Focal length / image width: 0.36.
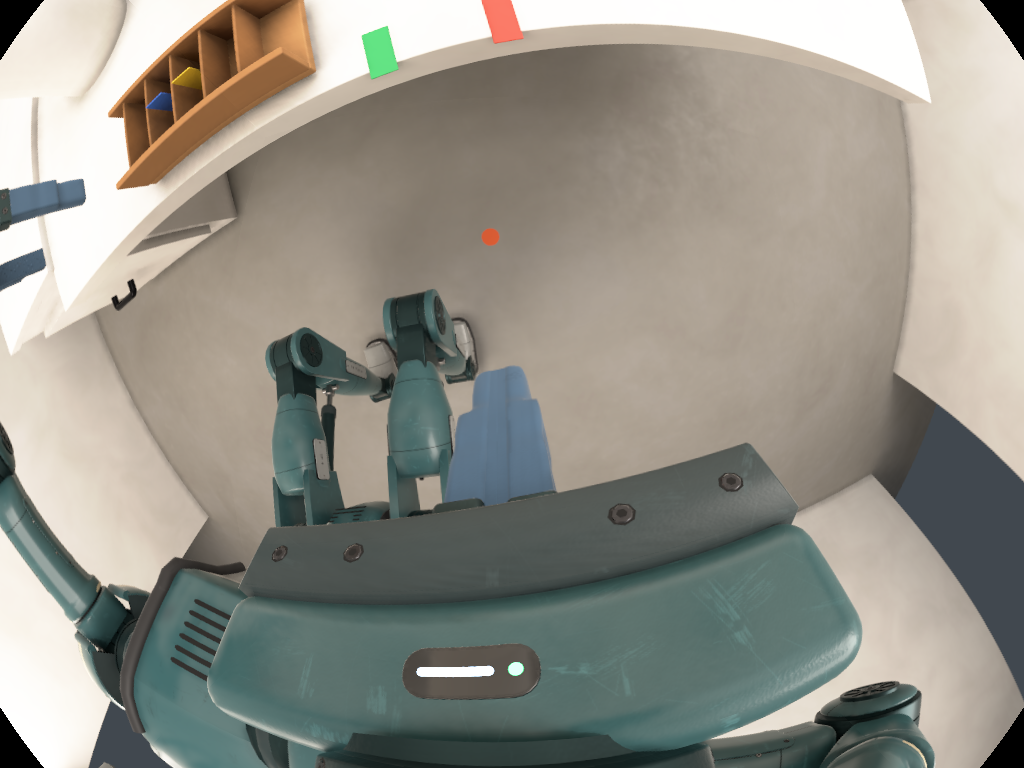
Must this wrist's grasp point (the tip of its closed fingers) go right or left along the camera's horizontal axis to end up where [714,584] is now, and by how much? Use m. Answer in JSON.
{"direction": "right", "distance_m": 0.031}

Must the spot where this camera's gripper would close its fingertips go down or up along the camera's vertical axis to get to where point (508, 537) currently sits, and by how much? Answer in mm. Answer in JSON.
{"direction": "down", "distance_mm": 24}

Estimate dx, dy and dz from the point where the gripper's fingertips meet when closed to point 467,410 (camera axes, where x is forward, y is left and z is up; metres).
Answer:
(1.078, 0.148, -0.088)

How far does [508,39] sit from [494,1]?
0.050 m

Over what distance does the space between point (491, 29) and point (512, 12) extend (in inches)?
1.14

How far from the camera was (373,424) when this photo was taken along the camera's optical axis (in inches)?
49.16

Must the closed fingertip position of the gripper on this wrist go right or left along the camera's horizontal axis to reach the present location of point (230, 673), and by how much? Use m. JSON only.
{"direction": "left", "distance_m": 0.046}

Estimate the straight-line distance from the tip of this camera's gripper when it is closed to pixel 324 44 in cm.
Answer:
39.2

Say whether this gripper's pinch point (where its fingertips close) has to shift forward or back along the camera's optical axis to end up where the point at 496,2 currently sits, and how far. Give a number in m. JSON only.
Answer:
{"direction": "forward", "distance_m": 0.055}

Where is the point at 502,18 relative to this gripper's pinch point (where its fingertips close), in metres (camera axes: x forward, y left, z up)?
(0.065, 0.005, 0.343)

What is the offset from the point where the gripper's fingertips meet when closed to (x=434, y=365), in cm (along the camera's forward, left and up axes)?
(48.1, 13.3, 3.5)

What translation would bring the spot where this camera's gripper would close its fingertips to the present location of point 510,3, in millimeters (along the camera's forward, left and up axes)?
(56, -2, 360)

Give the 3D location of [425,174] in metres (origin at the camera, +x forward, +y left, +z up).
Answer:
(0.878, 0.240, 0.580)

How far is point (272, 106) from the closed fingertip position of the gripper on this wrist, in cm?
38.8

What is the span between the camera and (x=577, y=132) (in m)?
0.832

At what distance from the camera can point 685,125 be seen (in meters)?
0.805

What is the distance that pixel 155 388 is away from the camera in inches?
45.07

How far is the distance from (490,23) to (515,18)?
0.024m

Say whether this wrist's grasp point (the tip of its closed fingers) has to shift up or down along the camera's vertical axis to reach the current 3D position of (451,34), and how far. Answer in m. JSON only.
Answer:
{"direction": "up", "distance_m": 0.329}

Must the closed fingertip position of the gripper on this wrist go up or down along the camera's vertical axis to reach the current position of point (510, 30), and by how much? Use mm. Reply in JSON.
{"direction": "up", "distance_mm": 330}
